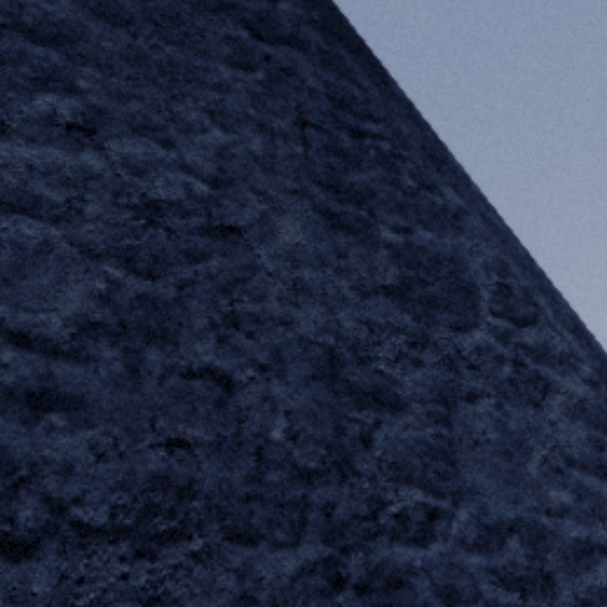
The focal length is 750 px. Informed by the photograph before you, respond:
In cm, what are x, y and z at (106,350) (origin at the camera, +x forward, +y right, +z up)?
(212, -57, -13)

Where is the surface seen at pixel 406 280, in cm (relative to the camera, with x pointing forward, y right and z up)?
(297, 38, 10)

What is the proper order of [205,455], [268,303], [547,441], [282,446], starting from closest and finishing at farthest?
[205,455]
[282,446]
[268,303]
[547,441]

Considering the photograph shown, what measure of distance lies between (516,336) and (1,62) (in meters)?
2.25

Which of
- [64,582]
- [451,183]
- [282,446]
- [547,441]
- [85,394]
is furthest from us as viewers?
[451,183]

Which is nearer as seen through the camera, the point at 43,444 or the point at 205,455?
the point at 43,444

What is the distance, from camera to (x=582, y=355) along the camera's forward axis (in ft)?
11.3

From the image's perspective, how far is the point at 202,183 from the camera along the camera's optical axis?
8.33ft

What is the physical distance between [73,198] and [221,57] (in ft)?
3.10

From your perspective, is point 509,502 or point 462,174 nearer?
point 509,502

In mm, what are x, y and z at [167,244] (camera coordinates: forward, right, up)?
(2366, -445, 192)

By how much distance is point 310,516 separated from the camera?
2345mm

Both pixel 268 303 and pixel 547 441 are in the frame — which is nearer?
pixel 268 303

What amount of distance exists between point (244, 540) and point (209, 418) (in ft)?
1.16

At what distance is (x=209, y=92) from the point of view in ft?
8.89

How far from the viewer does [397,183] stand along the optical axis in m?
3.15

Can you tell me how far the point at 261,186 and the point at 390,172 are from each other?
0.69 m

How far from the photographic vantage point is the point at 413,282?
2.99 m

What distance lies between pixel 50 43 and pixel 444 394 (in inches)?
73.4

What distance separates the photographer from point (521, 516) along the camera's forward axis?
2883mm

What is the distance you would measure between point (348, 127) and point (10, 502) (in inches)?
78.1

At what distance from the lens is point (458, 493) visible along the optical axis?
274 cm

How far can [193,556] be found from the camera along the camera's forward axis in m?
2.07
